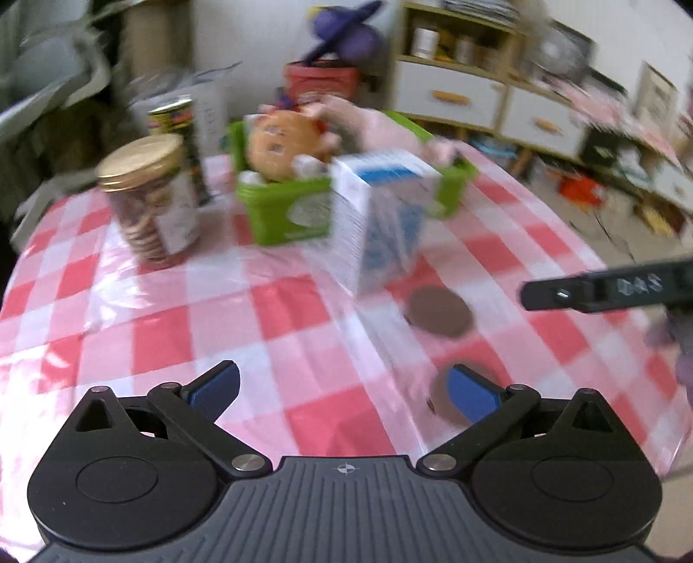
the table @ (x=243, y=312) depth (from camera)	0.247 metres
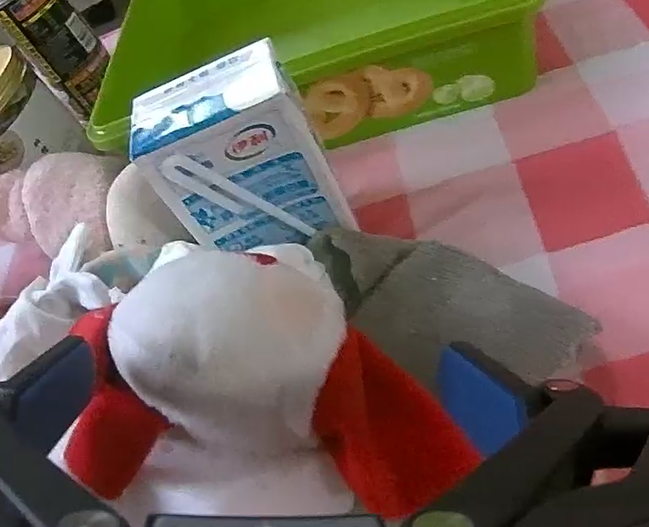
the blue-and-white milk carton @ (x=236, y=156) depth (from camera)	0.219 metres
